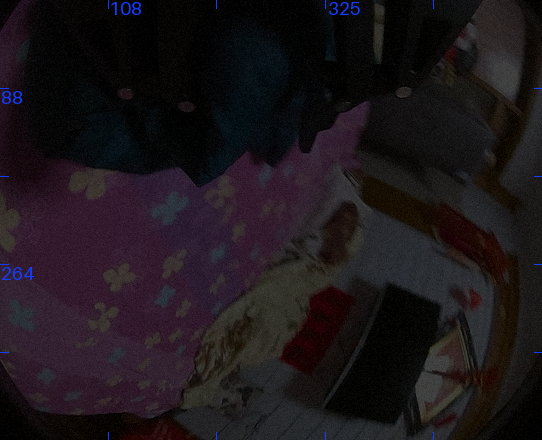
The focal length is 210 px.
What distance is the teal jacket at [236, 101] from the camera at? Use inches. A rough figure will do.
3 in
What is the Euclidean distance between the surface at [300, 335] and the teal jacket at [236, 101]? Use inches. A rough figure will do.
43 in
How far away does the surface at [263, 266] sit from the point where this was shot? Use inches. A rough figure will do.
23 in
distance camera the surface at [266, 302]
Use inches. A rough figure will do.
30 in
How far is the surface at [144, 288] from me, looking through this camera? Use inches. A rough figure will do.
8 in
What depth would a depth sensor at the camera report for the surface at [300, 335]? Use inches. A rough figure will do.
35 in
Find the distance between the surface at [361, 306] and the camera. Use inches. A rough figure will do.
38 in
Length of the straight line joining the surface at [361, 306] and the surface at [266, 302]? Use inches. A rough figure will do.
23 in
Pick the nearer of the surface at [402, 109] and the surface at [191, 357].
the surface at [191, 357]
